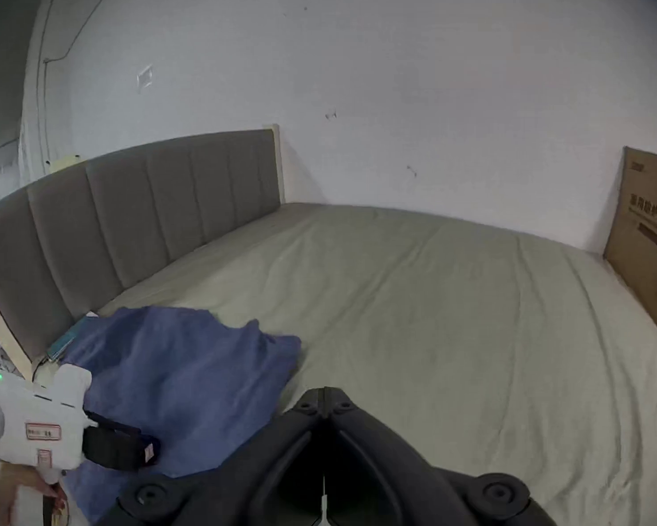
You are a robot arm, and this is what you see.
<question>depth check: the spot at x=495, y=163 vs the spot at x=283, y=347, which is farther</question>
<answer>the spot at x=495, y=163</answer>
<question>What's the z-distance of the spot at x=140, y=204 from the camera? Report lengths in cm.</question>
<answer>52.2 centimetres</answer>
<question>What's the 3D distance the spot at x=454, y=267 to the spot at x=494, y=257? Report lengths in cm.</question>
<answer>16.9 centimetres</answer>
